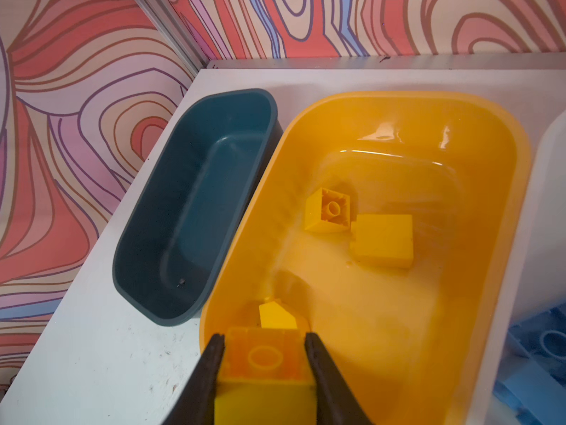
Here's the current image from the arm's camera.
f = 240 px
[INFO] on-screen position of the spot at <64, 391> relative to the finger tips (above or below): Below.
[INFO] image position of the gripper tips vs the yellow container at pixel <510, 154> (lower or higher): Lower.
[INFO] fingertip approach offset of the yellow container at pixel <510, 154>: 74 millimeters.
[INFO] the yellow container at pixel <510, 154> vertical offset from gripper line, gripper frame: 53 millimeters up.
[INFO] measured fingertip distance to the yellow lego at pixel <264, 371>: 19 millimeters.
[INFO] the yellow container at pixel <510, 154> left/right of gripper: Right.
